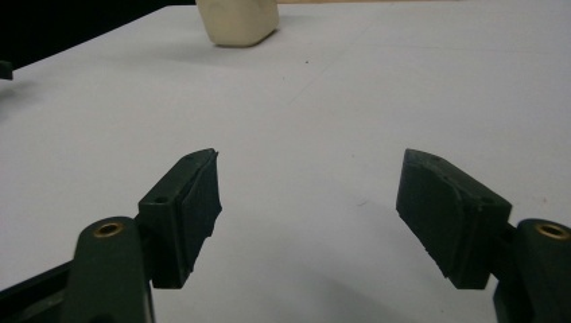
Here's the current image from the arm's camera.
Q: what is distance between the spot at 391,111 and the spot at 465,89
Measure in cm. Digits only.
A: 6.0
Q: What is the distance between the camera and the spot at 334,78, in cm? Digits only.
A: 27.0
Q: Need the closer of the spot at 465,89 and the spot at 443,163 to the camera.
A: spot at 443,163
Q: In this picture, how far from the camera is the spot at 26,53, in cm? Digits only.
A: 59.9
